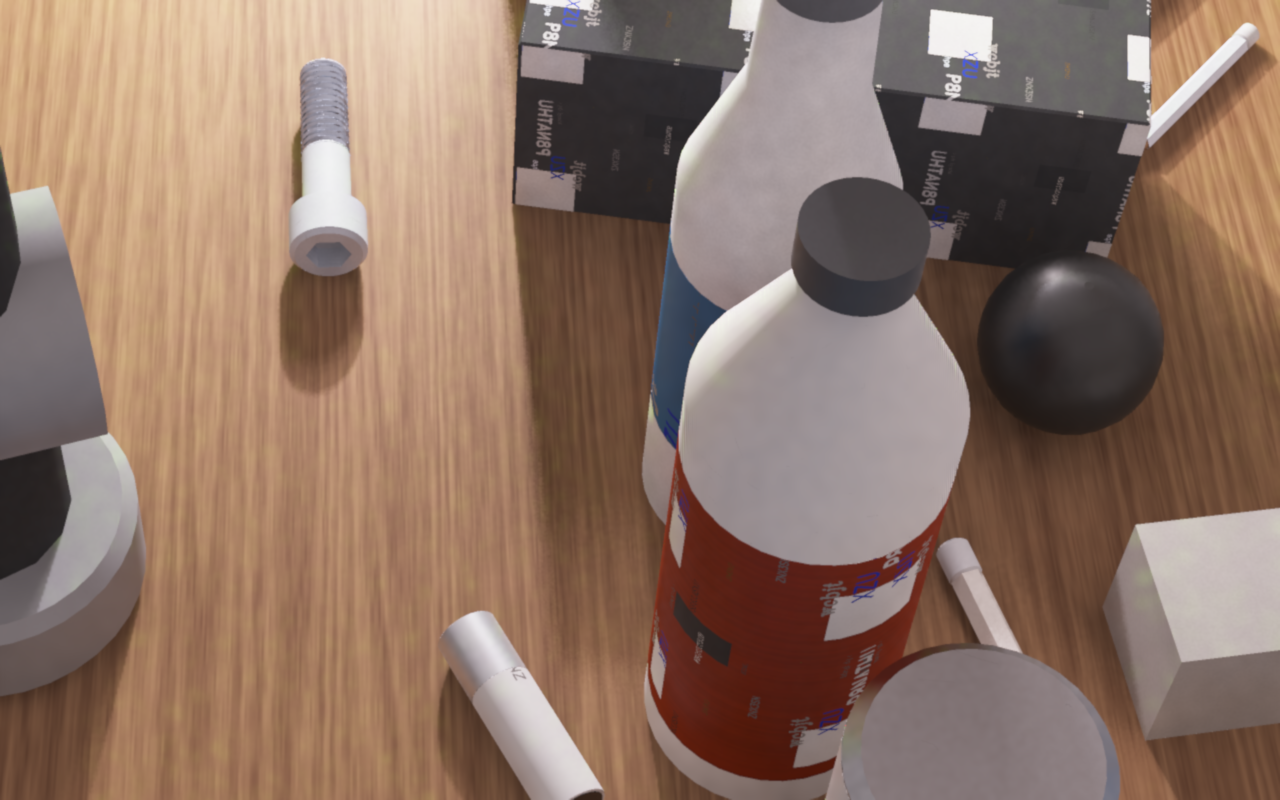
### What's the depth of the battery at (516, 711) in this frame?
(A) 730 millimeters
(B) 177 millimeters
(C) 359 millimeters
A

### Tell me the distance between the camera and the surface at (1113, 597).
(A) 773 millimeters
(B) 1248 millimeters
A

### Let me check the distance from the bolt at (326, 178) to the surface at (717, 557).
(A) 425 millimeters
(B) 245 millimeters
(C) 735 millimeters
B

### Could you estimate how far the box at (950, 82) is from the camera?
(A) 799 millimeters
(B) 1453 millimeters
A

### distance camera the bolt at (326, 178)
(A) 1776 millimeters
(B) 1217 millimeters
(C) 834 millimeters
C

### Need the farther of the surface at (183, 342) and the bottle at (803, 500) from the camera.
(A) the surface at (183, 342)
(B) the bottle at (803, 500)
A

### From the camera, how far is the surface at (690, 711)?
(A) 1537 millimeters
(B) 714 millimeters
(C) 332 millimeters
(D) 3307 millimeters
B

### What depth would a depth sensor at the camera report for the surface at (61, 385)?
(A) 655 millimeters
(B) 1105 millimeters
A

